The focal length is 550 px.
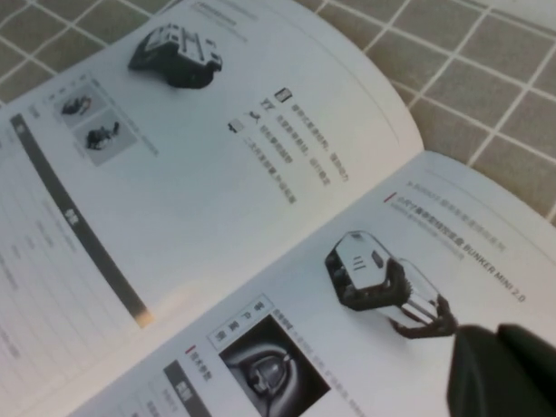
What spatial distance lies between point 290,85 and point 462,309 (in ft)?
0.53

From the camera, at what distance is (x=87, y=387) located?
0.816ft

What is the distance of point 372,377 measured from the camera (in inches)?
9.39

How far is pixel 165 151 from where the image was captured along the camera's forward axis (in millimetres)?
314

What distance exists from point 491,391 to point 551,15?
1.046 feet

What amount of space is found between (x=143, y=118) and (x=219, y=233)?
9.3cm

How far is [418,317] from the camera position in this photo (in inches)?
9.89

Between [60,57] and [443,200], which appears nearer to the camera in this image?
[443,200]

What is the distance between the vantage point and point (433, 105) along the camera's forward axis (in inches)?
12.79

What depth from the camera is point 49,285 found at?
272mm

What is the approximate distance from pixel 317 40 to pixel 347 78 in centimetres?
3.9

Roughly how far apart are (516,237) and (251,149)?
0.15 meters

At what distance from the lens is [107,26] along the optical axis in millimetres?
367

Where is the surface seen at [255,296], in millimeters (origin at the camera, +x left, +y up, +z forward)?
(11, -43, 264)

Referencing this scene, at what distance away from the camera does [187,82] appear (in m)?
0.34

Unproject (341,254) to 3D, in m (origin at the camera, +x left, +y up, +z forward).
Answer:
(-0.032, -0.023, 0.273)

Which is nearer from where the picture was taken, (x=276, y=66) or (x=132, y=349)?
(x=132, y=349)

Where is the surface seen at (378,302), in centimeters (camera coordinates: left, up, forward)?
(-4.7, -4.4, 25.6)

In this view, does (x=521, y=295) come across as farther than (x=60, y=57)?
No

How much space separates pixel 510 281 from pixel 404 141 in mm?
96

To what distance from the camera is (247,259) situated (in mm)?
275
